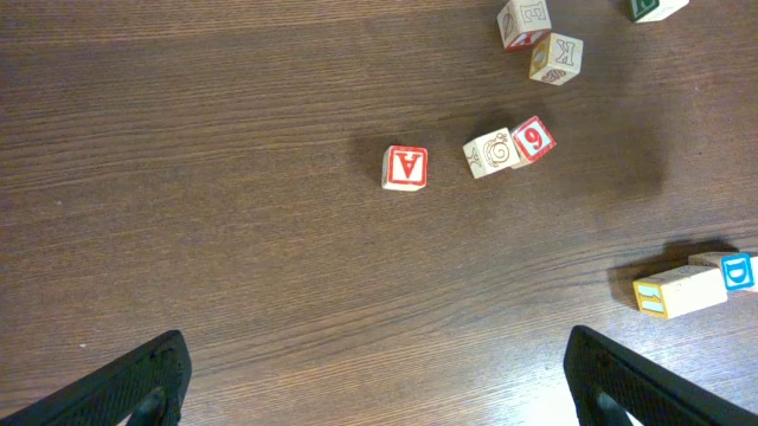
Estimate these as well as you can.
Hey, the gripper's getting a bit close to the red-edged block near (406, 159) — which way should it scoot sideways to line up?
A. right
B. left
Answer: A. right
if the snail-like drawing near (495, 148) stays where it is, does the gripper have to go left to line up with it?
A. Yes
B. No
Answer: B. No
